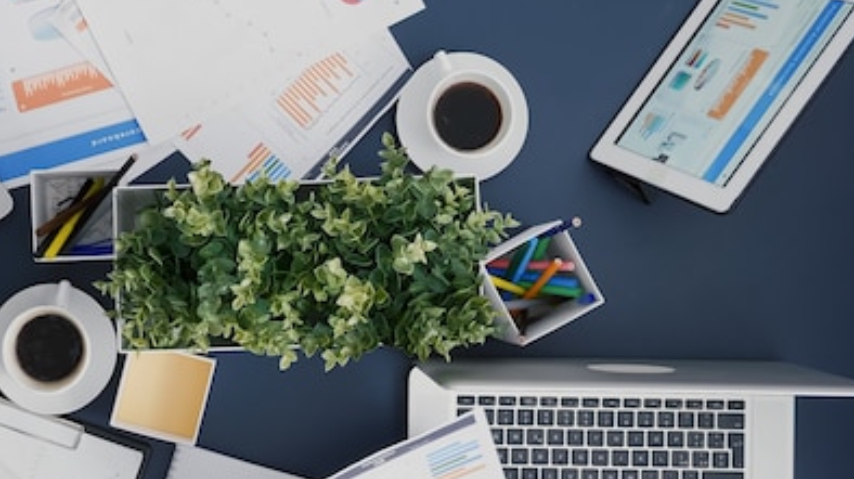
**Question:** Could you tell me whether the pencil holder at <538, 282> would fit into a gap 5 cm wide? Write 1 for yes and 0 for no.
**Answer:** 0

